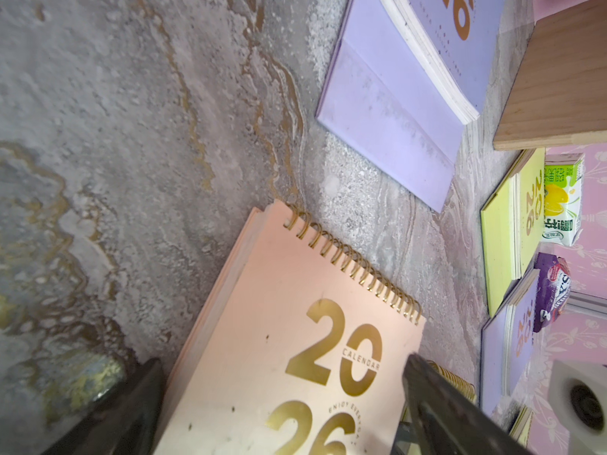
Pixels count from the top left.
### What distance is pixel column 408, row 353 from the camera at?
About 17.5 centimetres.

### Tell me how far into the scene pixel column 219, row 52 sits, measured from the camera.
About 9.6 centimetres.

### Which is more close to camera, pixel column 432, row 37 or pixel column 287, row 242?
Pixel column 287, row 242.

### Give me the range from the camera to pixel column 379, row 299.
About 15.2 centimetres.

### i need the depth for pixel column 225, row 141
About 10.1 centimetres.

